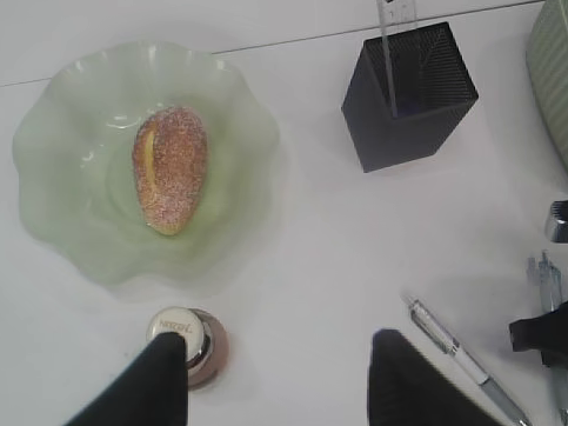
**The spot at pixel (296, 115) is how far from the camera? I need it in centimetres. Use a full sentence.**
The distance between the lens and the spot at pixel (296, 115) is 56.2 cm.

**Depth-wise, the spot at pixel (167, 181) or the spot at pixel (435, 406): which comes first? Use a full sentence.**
The nearer to the camera, of the spot at pixel (167, 181) and the spot at pixel (435, 406), is the spot at pixel (435, 406).

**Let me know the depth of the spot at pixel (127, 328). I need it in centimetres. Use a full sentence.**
The range from the camera to the spot at pixel (127, 328) is 48.9 cm.

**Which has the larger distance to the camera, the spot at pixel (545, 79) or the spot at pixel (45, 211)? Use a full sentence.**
Depth comparison of the spot at pixel (545, 79) and the spot at pixel (45, 211): the farther is the spot at pixel (545, 79).

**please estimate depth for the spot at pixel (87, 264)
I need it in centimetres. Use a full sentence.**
The spot at pixel (87, 264) has a depth from the camera of 45.5 cm.

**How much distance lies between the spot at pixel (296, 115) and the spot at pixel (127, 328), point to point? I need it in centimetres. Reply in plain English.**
Straight-line distance, the spot at pixel (296, 115) to the spot at pixel (127, 328): 25.2 cm.

